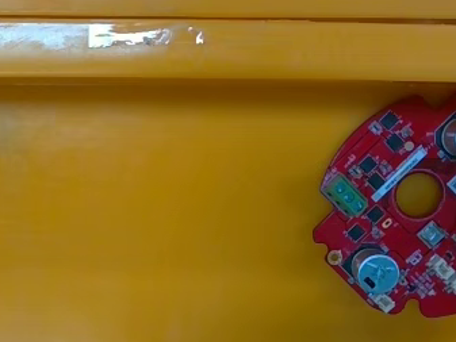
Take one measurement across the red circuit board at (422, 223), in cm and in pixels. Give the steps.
Physical span ≈ 8.8 cm
Opposite edges: (422, 98), (422, 311)
Span in the image = 311 − 98 = 213 px
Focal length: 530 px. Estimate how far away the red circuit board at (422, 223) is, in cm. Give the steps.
Depth = focal length × physical span / span in the image = 530 × 8.8 / 213 = 21.9 cm
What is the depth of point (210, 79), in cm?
15.8
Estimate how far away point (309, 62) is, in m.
0.145
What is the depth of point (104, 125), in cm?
21.3
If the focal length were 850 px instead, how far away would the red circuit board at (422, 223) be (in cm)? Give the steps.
Depth = focal length × physical span / span in the image = 850 × 8.8 / 213 = 35.1 cm
